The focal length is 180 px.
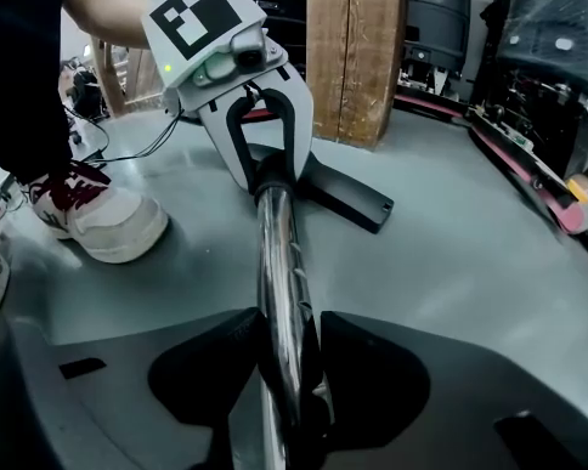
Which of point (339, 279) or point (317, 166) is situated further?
point (317, 166)

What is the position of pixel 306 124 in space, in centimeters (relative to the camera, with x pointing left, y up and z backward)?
(-1.2, 10.3, -15.3)

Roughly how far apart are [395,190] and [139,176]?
0.462 meters

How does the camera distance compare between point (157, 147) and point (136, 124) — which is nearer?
point (157, 147)

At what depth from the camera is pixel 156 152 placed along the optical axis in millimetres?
358

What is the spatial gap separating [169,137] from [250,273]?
509 millimetres

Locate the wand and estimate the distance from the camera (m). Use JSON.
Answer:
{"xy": [277, 260], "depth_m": 0.115}

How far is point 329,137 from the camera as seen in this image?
13.64 inches

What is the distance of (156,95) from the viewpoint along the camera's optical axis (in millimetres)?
773

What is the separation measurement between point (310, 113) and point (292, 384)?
0.652 ft

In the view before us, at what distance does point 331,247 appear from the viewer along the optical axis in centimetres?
18.5

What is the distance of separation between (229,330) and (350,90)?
372 millimetres

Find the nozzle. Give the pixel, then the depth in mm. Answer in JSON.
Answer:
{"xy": [352, 198], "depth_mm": 195}

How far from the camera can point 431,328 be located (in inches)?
5.08

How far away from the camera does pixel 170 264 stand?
0.169 meters

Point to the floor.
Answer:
(482, 248)

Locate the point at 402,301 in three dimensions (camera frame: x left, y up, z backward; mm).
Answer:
(-96, -60, -147)

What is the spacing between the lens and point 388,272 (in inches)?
6.52

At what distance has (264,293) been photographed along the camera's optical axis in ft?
0.355

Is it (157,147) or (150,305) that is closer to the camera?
(150,305)
